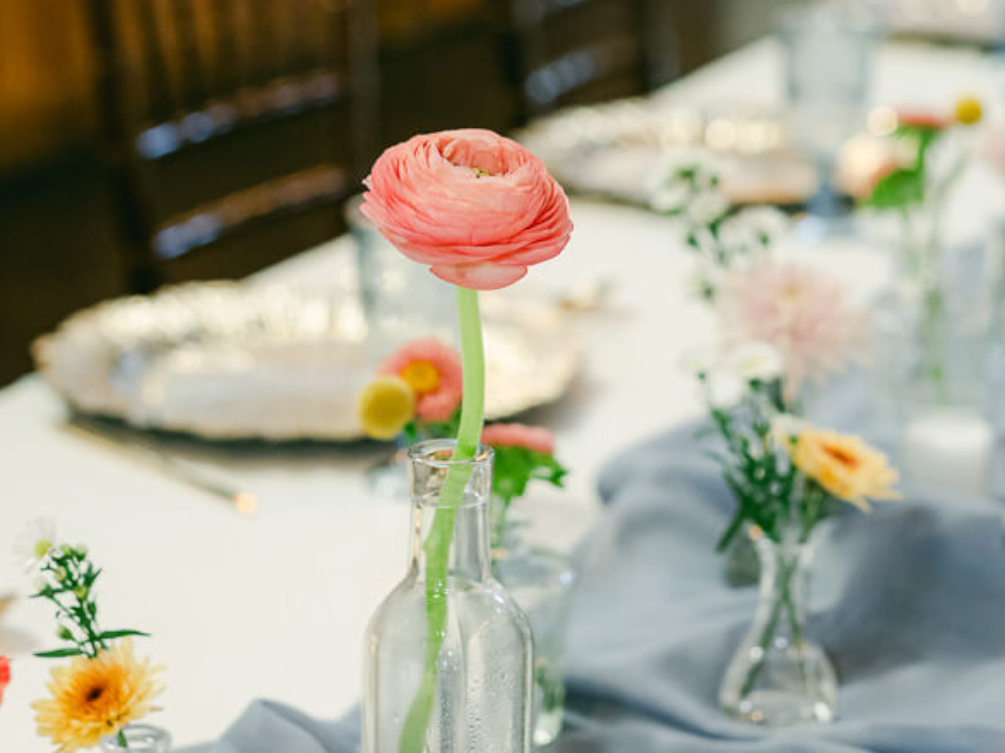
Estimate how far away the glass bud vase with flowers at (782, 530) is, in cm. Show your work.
Endpoints: (761, 359), (775, 726)
Physical span ≈ 18.4 cm
Span in the image = √((775 − 761)² + (726 − 359)²) = 367 px
Focal length ≈ 2400 px
Distance = focal length × physical span ÷ span in the image = 2400 × 18.4 ÷ 367 = 120.3 cm
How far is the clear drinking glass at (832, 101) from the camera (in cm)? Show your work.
Endpoints: (819, 3), (839, 220)
Physical span ≈ 19.3 cm
Span in the image = √((839 − 819)² + (220 − 3)²) = 218 px
Distance = focal length × physical span ÷ span in the image = 2400 × 19.3 ÷ 218 = 212.5 cm
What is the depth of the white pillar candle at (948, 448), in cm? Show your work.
Endpoints: (949, 407), (949, 499)
Physical span ≈ 5.5 cm
Span in the image = 499 − 407 = 92 px
Distance = focal length × physical span ÷ span in the image = 2400 × 5.5 ÷ 92 = 143.5 cm
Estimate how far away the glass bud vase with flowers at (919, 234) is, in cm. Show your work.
Endpoints: (962, 98), (925, 404)
Physical span ≈ 19.9 cm
Span in the image = √((962 − 925)² + (404 − 98)²) = 308 px
Distance = focal length × physical span ÷ span in the image = 2400 × 19.9 ÷ 308 = 155.1 cm
